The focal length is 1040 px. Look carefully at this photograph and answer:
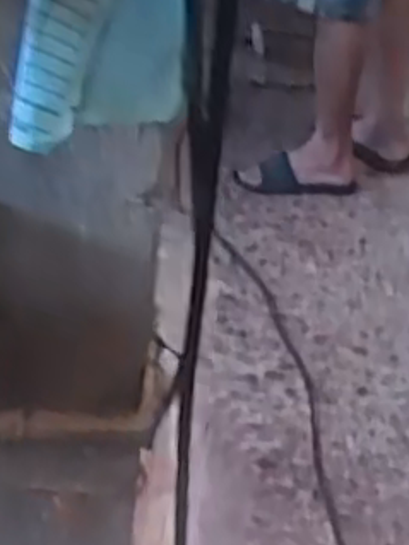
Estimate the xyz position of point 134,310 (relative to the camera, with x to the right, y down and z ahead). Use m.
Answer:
(-0.035, 0.019, 0.519)

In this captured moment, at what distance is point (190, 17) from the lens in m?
0.42

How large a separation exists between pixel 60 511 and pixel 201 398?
3.232ft

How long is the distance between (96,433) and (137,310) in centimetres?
8.5

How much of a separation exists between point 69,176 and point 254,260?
4.863ft

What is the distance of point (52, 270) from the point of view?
1.659 feet

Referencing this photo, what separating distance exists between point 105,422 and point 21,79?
224 millimetres

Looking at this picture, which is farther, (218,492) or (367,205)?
(367,205)

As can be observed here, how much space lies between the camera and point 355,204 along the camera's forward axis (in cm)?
212.1

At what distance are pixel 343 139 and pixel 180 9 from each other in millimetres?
1754

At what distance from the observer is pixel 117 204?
47.6 centimetres

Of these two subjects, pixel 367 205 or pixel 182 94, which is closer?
pixel 182 94

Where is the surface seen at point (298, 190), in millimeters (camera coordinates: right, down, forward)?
(195, -169, 2151)

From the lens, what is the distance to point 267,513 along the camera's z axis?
1.43 metres

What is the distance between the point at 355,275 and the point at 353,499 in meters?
0.56

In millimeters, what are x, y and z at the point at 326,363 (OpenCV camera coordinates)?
(203, 152, 1723)

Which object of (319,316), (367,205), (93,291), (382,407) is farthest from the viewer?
(367,205)

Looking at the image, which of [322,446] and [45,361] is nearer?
[45,361]

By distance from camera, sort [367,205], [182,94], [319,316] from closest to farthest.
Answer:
[182,94], [319,316], [367,205]

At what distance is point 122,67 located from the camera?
0.42 m

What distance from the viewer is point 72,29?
399mm

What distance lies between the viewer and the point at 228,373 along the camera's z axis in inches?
66.04

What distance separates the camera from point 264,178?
2.19 m
